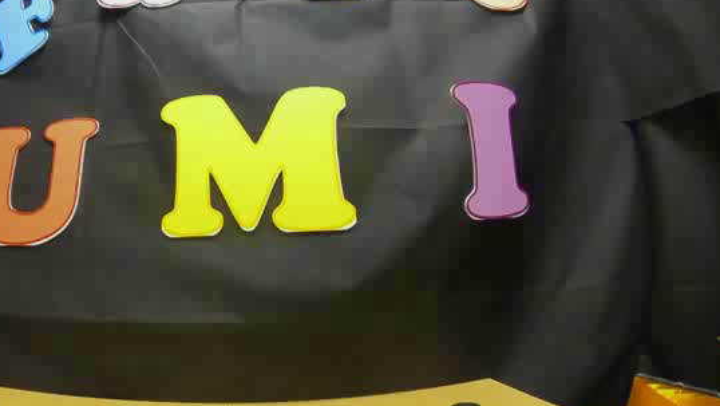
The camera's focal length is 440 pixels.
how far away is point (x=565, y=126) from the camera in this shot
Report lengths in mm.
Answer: 819 millimetres
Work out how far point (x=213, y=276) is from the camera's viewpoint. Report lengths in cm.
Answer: 69.0 centimetres
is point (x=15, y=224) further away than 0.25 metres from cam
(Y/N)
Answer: Y
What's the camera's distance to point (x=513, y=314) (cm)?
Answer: 76.8 centimetres
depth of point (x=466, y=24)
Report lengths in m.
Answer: 0.909 metres
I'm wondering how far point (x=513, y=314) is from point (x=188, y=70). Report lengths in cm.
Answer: 81.6 centimetres
